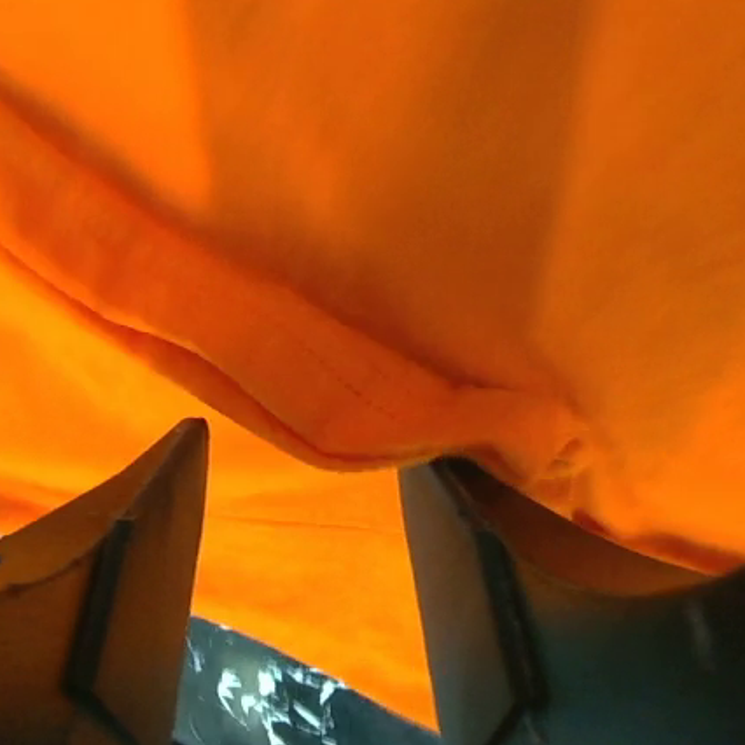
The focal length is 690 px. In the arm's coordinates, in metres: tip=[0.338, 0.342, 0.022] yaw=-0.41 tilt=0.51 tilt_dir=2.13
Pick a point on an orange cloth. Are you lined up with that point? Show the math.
Orange cloth: pixel (369, 194)
Spot straight below the gripper: (313, 418)
Error right in the image ≈ 0.011 m
Error up in the image ≈ 0.055 m
Image right, in the arm's axes = (cos(yaw), sin(yaw)) = (cos(-0.41), sin(-0.41)) = (0.917, -0.399)
Image up, in the arm's axes = (-sin(yaw), cos(yaw)) = (0.399, 0.917)
Move = error right × image right + error up × image up = 0.011 × (0.917, -0.399) + 0.055 × (0.399, 0.917) = (0.032, 0.046) m
Target = tip + move = (0.338, 0.342) + (0.032, 0.046) = (0.370, 0.388) m
Distance to move = √(0.032² + 0.046²) = 0.056 m
Lined up (within 0.02 m)? 0.056 ≥ 0.02, so no
